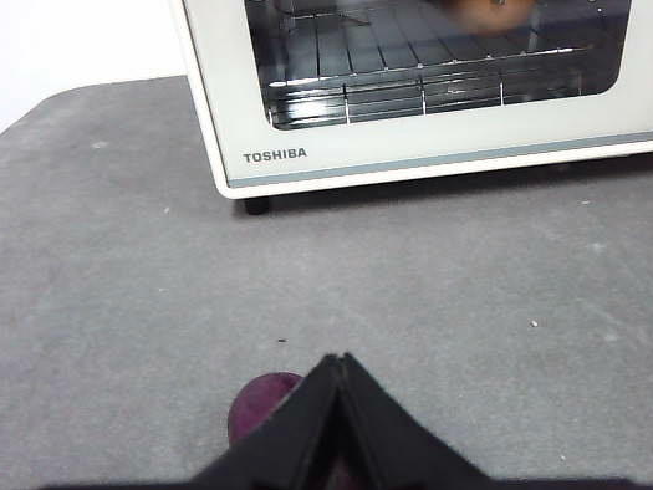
[request] please estimate depth for point (394, 295)
I need it in cm.
[reply] 32.5 centimetres.
[request] please estimate depth for point (44, 8)
I need it in cm.
[reply] 71.3 centimetres.
[request] please estimate depth for point (494, 73)
I need it in cm.
[reply] 35.3 centimetres.
[request] please estimate depth for point (266, 39)
I need it in cm.
[reply] 33.8 centimetres.
[request] please estimate depth for point (419, 361)
I need it in cm.
[reply] 28.0 centimetres.
[request] please estimate depth for point (403, 483)
I need it in cm.
[reply] 7.1 centimetres.
[request] distance from camera to point (289, 202)? I need it in cm.
[reply] 43.1 centimetres.
